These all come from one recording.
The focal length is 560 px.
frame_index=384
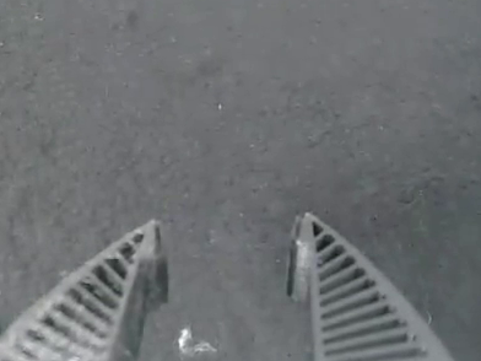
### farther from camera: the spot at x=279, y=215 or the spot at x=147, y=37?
the spot at x=147, y=37

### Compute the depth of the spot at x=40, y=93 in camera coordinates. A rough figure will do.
around 9 in

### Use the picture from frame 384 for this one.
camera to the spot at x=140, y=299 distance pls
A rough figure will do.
around 4 in

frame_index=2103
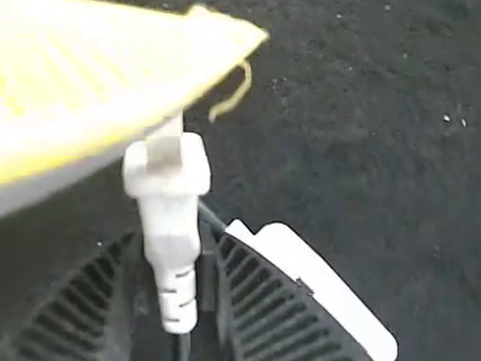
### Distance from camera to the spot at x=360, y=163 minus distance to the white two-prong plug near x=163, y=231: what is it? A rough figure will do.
around 3 in

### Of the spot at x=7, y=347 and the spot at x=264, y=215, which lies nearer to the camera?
the spot at x=7, y=347

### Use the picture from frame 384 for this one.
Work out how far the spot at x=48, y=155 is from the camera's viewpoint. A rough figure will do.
around 9 in

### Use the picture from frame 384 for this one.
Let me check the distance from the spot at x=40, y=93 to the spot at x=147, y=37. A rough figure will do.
around 2 in

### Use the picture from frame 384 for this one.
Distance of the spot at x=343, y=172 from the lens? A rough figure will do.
around 8 in

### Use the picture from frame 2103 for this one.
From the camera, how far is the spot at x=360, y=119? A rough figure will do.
around 7 in

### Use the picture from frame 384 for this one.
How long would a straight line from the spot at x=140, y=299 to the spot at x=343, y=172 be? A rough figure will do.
around 4 in

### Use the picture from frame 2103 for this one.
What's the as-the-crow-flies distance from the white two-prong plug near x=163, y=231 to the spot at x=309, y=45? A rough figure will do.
around 4 in

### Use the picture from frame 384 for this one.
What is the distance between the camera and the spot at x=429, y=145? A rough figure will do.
around 8 in

